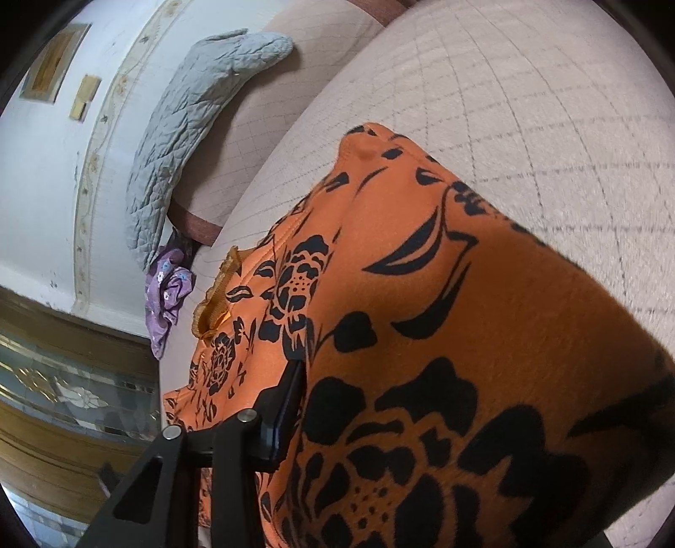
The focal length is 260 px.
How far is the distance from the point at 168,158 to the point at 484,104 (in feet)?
1.79

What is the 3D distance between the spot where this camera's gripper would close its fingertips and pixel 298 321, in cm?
3.3

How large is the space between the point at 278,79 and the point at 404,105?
1.221 ft

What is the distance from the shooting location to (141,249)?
1.668ft

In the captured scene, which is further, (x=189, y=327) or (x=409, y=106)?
(x=189, y=327)

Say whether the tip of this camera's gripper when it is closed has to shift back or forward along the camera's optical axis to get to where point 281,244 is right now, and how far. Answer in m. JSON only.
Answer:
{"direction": "forward", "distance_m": 0.060}

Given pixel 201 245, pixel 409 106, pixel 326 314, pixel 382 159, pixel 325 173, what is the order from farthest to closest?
pixel 201 245 > pixel 325 173 > pixel 409 106 > pixel 382 159 > pixel 326 314

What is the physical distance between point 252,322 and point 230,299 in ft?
0.13

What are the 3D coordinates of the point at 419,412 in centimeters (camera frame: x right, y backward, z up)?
(2.3, -6.7, -3.3)

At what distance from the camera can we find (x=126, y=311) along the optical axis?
40.34 inches

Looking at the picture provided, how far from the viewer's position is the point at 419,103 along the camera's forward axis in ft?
0.54

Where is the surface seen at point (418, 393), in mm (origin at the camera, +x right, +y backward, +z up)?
(23, -70, -29)

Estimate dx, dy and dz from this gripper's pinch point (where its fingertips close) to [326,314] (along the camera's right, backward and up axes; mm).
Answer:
(-7, 26, 29)

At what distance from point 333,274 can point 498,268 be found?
0.07 meters

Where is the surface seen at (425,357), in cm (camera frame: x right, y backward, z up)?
(2.5, -7.4, -1.9)

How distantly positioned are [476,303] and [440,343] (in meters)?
0.02

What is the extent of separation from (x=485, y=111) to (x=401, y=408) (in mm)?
176

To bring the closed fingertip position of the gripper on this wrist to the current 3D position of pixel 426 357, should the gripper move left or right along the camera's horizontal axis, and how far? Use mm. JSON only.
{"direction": "right", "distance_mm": 24}

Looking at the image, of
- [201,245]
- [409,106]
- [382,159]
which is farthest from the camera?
[201,245]

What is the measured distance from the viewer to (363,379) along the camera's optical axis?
0.08 meters

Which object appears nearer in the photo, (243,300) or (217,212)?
(243,300)

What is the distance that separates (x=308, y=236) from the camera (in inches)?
6.02

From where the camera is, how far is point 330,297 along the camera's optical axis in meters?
0.10

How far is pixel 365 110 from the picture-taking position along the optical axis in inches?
8.81

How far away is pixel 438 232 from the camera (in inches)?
3.41

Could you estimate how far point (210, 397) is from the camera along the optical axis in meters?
0.23

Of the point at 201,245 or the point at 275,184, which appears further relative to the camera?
the point at 201,245
